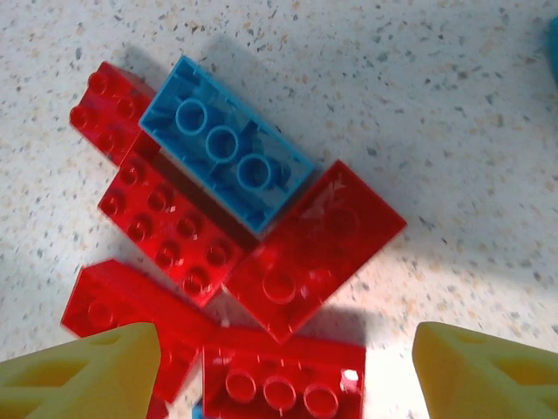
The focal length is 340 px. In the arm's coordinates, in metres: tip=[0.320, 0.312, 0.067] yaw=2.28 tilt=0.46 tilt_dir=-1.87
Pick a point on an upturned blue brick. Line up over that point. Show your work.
Upturned blue brick: pixel (227, 144)
Spot straight below the gripper: (307, 302)
Error right in the picture ≈ -0.031 m
Error up in the picture ≈ 0.059 m
Picture right, in the arm's axes = (cos(yaw), sin(yaw)) = (cos(2.28), sin(2.28)) = (-0.651, 0.759)
Picture up, in the arm's axes = (-sin(yaw), cos(yaw)) = (-0.759, -0.651)
Move = error right * picture right + error up * picture up = -0.031 * (-0.651, 0.759) + 0.059 * (-0.759, -0.651) = (-0.025, -0.062) m
New position = tip + move = (0.320, 0.312) + (-0.025, -0.062) = (0.295, 0.250) m
Length of the move = sqrt((-0.025)^2 + (-0.062)^2) = 0.067 m
Lined up before the move (within 0.02 m)? 0.067 >= 0.02, so no
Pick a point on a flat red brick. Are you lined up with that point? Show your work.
Flat red brick: pixel (314, 245)
Spot straight below the gripper: (307, 302)
Error right in the picture ≈ 0.003 m
Error up in the picture ≈ 0.021 m
Picture right, in the arm's axes = (cos(yaw), sin(yaw)) = (cos(2.28), sin(2.28)) = (-0.651, 0.759)
Picture up, in the arm's axes = (-sin(yaw), cos(yaw)) = (-0.759, -0.651)
Move = error right * picture right + error up * picture up = 0.003 * (-0.651, 0.759) + 0.021 * (-0.759, -0.651) = (-0.018, -0.011) m
New position = tip + move = (0.320, 0.312) + (-0.018, -0.011) = (0.302, 0.301) m
Length of the move = sqrt((-0.018)^2 + (-0.011)^2) = 0.021 m
Lined up (within 0.02 m)? 0.021 >= 0.02, so no
